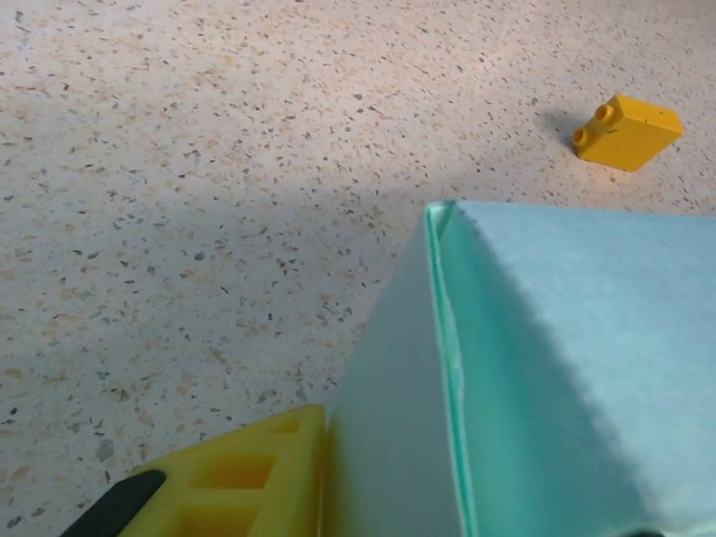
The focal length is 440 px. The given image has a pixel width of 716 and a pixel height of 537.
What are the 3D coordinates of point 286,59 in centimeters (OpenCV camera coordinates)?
(-3.3, -9.7, 20.3)

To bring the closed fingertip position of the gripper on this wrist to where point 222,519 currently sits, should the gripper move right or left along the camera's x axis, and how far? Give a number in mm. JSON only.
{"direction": "left", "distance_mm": 19}

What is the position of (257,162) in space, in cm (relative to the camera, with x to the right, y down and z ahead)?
(-3.9, -4.1, 17.1)

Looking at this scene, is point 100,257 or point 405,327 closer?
point 405,327

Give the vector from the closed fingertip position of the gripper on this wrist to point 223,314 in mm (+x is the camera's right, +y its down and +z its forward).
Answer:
(-45, -19, 47)

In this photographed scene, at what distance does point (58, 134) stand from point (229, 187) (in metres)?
0.061

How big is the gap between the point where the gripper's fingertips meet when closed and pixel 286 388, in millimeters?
49

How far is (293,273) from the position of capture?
0.154 metres

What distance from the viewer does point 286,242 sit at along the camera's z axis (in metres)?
0.159

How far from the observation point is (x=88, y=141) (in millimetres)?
154

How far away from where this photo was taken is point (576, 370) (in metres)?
0.053

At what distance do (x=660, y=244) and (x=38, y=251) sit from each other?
0.163 metres

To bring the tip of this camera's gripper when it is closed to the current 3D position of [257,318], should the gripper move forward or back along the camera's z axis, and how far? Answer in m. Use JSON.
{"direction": "forward", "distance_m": 0.050}

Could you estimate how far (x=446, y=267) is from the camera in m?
0.069

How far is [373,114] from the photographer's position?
20.2cm

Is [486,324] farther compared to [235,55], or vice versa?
[235,55]

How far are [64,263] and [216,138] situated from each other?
7.2cm

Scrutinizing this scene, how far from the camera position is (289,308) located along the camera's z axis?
0.484ft

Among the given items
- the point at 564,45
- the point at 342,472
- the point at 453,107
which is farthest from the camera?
the point at 564,45

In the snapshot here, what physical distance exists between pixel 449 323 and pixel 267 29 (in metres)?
0.199

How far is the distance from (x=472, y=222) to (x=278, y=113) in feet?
0.463

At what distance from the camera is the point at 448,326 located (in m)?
0.064

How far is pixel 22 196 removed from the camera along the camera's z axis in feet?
0.455

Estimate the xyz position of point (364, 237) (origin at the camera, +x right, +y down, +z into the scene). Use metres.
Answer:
(0.002, -0.012, 0.170)

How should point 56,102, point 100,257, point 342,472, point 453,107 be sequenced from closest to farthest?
point 342,472, point 100,257, point 56,102, point 453,107

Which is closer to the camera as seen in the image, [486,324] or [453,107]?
[486,324]

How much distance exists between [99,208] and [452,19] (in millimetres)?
226
